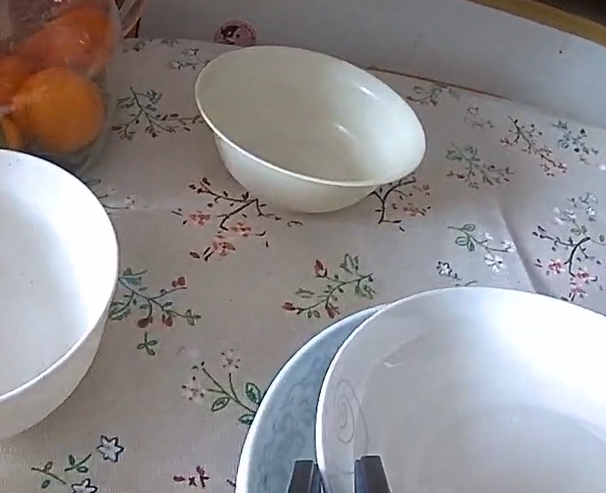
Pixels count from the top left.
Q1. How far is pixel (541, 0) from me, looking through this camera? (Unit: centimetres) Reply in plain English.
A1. The estimated depth of pixel (541, 0) from the camera is 45.3 centimetres.

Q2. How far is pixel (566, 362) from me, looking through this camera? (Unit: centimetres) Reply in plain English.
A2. The estimated depth of pixel (566, 362) from the camera is 19.5 centimetres.

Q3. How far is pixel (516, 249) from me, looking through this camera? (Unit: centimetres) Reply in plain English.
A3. The estimated depth of pixel (516, 249) from the camera is 35.7 centimetres.

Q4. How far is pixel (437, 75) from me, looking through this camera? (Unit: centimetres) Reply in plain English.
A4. The estimated depth of pixel (437, 75) from the camera is 49.0 centimetres.

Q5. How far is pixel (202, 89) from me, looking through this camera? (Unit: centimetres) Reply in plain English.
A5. The estimated depth of pixel (202, 89) from the camera is 30.9 centimetres.

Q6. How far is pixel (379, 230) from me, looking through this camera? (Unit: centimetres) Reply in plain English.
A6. The estimated depth of pixel (379, 230) from the camera is 33.4 centimetres.

